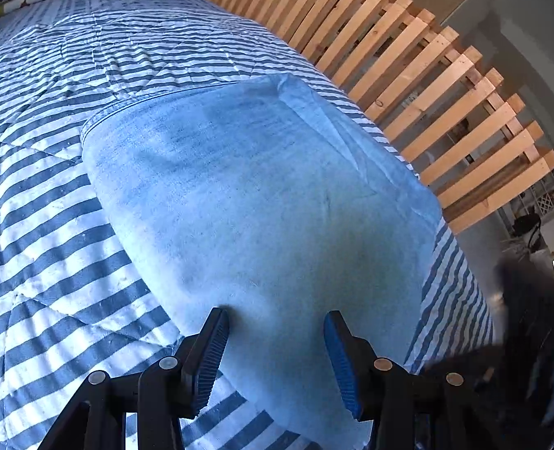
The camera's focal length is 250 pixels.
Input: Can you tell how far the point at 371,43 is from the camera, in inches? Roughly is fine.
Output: It's roughly 14 inches from the lens.
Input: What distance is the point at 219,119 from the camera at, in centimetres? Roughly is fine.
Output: 17 centimetres from the camera.
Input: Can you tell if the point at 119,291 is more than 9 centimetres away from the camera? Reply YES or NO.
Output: YES.
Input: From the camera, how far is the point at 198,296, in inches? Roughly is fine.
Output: Close to 5 inches.
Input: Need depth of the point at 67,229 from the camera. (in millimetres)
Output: Somewhere near 110 millimetres.
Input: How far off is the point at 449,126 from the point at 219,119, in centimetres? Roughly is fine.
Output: Roughly 38 centimetres.
